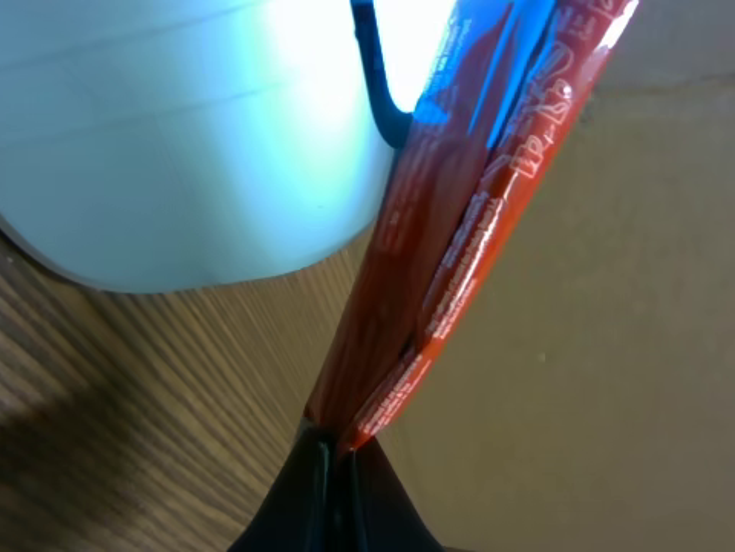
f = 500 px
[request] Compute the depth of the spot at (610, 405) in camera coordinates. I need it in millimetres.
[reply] 383 mm
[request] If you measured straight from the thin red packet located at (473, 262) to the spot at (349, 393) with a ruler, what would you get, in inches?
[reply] 1.2 in
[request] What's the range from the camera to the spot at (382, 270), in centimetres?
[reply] 8.1 cm
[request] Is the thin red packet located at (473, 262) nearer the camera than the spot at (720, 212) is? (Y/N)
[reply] Y
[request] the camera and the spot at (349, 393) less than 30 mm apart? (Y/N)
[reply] N
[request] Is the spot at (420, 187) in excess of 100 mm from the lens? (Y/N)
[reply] N
